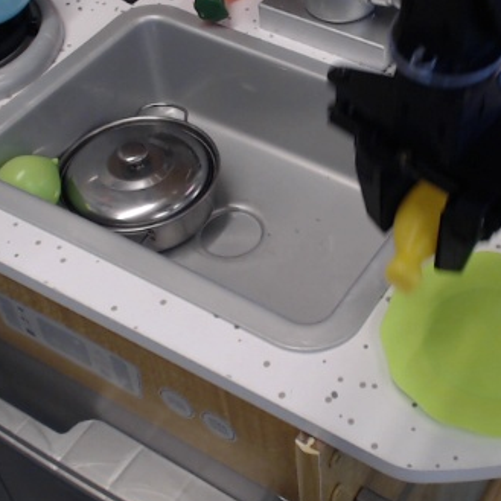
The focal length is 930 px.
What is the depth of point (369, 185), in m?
0.374
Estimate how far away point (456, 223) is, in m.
0.351
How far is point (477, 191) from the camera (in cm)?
34.4
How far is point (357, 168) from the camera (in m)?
0.372
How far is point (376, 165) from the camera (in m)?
0.361
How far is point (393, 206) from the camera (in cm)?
39.5
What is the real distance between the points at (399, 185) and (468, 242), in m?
0.047
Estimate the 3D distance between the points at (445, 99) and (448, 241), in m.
0.072
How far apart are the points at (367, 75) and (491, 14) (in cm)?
8.3
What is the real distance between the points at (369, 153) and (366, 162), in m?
0.006
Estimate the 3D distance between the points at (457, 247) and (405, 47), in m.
0.093
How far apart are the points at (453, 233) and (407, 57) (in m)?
0.084
